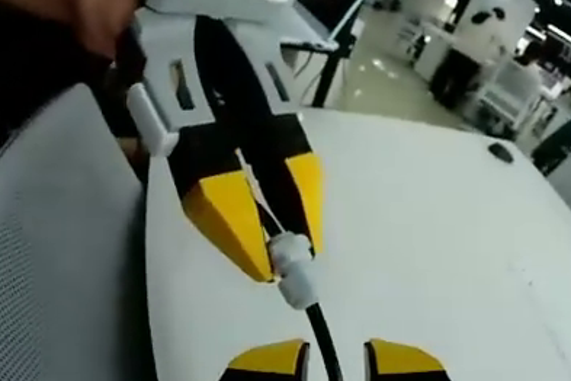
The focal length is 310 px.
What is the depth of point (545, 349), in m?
0.368
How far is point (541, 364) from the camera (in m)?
0.344
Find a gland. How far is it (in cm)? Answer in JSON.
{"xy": [289, 262], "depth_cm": 11.6}
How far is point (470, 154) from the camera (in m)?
0.786
